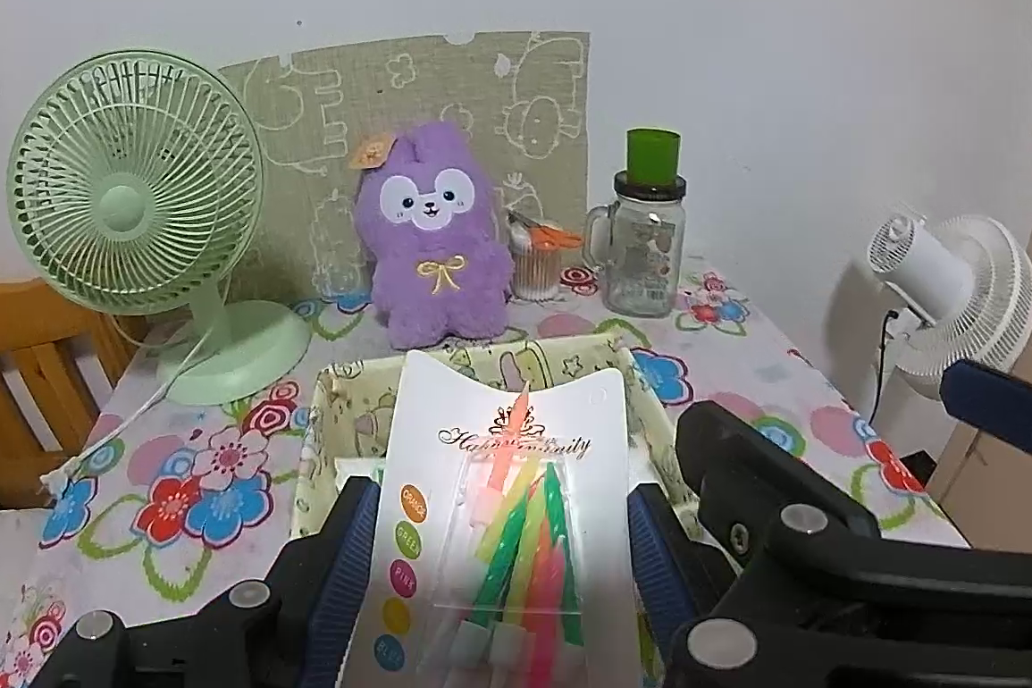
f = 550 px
Is the purple plush toy small enough across to fit a 6.9 cm opening? Return JSON.
=> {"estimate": false}
Where along the depth axis is the green desk fan at column 133, row 168, counting from the camera? Answer in centimetres. Return JSON.
=> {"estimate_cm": 30.9}
How far do you reckon the white fan at column 967, row 281 is from the green cap at column 654, row 148? Answer in centimetres. Return JSON.
=> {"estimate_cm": 52.9}
Depth to the purple plush toy, please. Answer in centimetres. Return JSON.
=> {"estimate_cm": 50.7}
